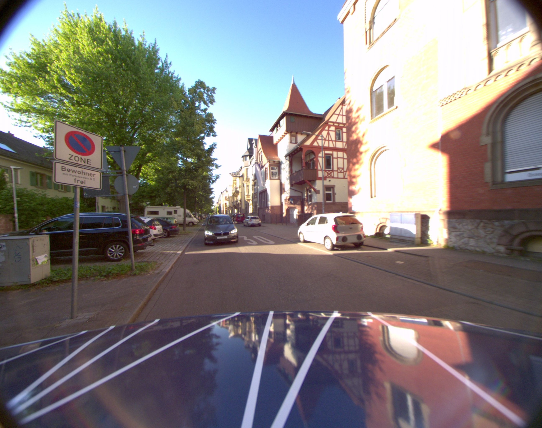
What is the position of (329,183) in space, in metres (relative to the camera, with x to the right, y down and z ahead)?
(6.68, -3.87, 22.32)

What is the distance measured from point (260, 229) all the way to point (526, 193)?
1745 centimetres

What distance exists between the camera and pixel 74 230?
606 centimetres

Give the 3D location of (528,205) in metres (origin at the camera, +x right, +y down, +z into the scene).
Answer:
(6.80, -0.27, 5.04)

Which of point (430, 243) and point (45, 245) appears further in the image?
point (430, 243)

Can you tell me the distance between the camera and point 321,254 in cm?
769

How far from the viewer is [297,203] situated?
82.1 ft

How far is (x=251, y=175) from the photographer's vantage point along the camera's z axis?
37.8 metres

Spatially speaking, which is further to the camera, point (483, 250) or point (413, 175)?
point (413, 175)

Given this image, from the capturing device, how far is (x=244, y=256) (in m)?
7.54

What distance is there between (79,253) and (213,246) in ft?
16.8

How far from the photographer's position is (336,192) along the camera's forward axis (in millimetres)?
22695

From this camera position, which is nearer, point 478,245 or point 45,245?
point 45,245

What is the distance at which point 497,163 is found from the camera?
5618 mm

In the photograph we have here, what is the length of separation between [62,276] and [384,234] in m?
12.1

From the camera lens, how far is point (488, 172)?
570 centimetres

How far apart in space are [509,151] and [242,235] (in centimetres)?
1388

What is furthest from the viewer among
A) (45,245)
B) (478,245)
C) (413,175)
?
(413,175)

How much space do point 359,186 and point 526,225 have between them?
6414 mm

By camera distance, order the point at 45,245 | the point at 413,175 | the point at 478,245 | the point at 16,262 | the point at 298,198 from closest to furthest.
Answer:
the point at 16,262, the point at 45,245, the point at 478,245, the point at 413,175, the point at 298,198

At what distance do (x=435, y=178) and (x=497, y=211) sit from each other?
7.03ft

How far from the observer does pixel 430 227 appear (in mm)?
7396

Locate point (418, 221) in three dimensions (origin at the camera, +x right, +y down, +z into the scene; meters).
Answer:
(5.72, 0.21, 7.43)
